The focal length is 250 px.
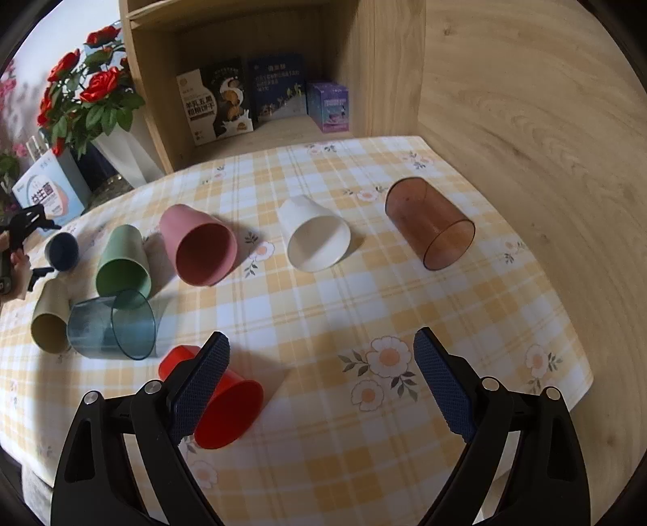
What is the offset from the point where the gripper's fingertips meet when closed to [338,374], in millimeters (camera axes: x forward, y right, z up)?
(64, 15, -50)

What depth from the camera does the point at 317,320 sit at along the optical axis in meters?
0.226

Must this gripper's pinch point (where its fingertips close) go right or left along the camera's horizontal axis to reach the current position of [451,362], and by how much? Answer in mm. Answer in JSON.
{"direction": "right", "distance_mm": 48}

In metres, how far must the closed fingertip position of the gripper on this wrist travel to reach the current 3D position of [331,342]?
0.087

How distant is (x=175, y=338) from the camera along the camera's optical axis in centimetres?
21.6

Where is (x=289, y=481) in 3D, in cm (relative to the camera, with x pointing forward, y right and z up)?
(13.8, -2.3, -16.1)

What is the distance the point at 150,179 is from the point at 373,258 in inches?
20.16

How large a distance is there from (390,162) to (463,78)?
0.217 m

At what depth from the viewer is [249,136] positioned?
57.4 cm

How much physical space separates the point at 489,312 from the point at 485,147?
0.880 feet

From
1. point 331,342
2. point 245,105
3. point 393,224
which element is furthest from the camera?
point 245,105

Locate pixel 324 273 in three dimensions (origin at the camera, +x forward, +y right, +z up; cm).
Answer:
(25.8, 0.5, -0.5)

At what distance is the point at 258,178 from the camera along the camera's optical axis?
38.5 centimetres

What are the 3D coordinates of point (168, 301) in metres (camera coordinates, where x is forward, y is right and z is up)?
(0.243, -0.170, -0.037)

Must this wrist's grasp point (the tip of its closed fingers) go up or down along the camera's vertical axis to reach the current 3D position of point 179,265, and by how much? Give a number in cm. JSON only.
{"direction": "up", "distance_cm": 4.0}

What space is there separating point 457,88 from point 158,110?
0.556 m

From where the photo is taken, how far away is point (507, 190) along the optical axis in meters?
0.287

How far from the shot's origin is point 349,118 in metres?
0.522

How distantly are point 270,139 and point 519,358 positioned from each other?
632 millimetres

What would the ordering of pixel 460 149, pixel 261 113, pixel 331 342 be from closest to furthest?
pixel 331 342 → pixel 460 149 → pixel 261 113

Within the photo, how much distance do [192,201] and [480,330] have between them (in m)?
0.433

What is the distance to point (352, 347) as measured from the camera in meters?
0.207

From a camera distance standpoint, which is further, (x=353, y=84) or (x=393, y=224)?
(x=353, y=84)

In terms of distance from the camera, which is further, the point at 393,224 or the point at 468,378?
the point at 393,224

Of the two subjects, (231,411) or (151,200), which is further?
(151,200)

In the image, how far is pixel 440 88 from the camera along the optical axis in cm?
34.3

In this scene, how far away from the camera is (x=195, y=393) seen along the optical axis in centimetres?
7.5
